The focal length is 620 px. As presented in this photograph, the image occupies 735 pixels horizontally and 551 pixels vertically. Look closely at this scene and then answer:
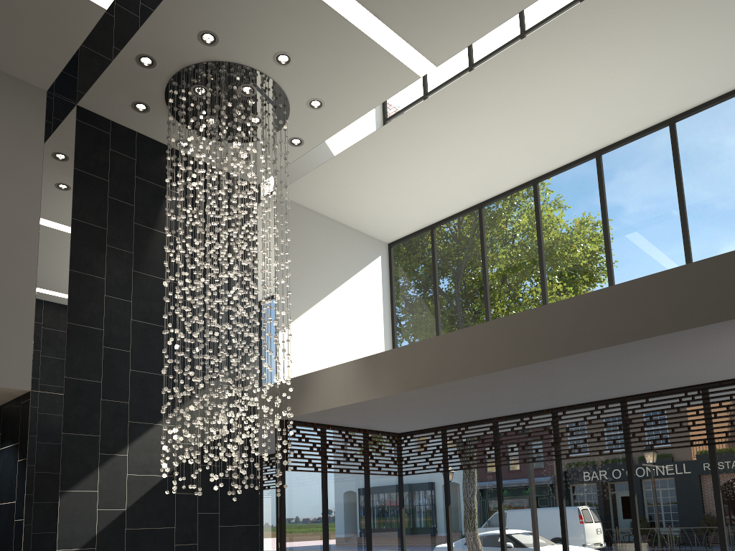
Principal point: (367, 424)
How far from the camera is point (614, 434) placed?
7178mm

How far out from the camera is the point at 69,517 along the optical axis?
5945mm

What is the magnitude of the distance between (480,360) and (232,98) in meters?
3.84

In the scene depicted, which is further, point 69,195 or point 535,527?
point 535,527

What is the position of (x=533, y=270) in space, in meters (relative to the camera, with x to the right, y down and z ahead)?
(2.20, -2.03, 8.20)

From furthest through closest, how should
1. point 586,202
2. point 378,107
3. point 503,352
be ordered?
point 586,202, point 378,107, point 503,352

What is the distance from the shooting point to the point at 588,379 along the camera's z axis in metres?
6.20

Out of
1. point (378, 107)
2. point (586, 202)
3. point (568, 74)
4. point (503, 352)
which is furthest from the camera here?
point (586, 202)

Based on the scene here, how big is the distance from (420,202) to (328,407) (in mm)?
3543

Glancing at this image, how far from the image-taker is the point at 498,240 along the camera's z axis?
8.63 metres

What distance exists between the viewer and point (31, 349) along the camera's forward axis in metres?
5.90

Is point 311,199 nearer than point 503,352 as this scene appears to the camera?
No

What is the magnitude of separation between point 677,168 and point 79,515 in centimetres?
742

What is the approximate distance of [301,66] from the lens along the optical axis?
6.12 metres

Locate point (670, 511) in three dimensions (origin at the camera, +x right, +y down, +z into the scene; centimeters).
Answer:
(331, 96, 675)

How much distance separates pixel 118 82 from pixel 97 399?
3206mm

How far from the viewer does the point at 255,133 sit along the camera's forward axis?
656cm

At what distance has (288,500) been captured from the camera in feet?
25.9

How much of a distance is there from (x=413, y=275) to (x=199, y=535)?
17.1ft

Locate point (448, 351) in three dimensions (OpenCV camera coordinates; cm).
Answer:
(80, -72, 614)

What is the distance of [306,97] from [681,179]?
14.0 feet

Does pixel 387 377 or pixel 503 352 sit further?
pixel 387 377

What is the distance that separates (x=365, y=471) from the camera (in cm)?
894
